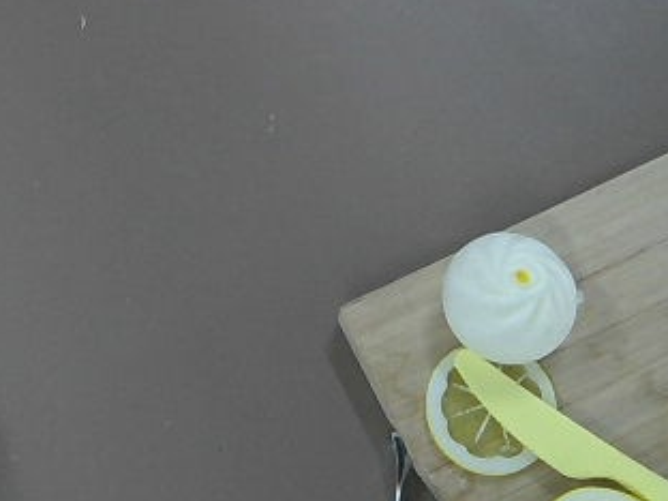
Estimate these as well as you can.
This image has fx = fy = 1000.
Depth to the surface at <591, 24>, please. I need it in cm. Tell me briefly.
The camera is 54.9 cm from the surface at <591, 24>.
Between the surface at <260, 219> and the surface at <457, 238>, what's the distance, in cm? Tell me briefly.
9.9 cm
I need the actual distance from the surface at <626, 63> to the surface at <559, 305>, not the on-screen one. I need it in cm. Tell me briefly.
Somewhere around 16.9 cm.
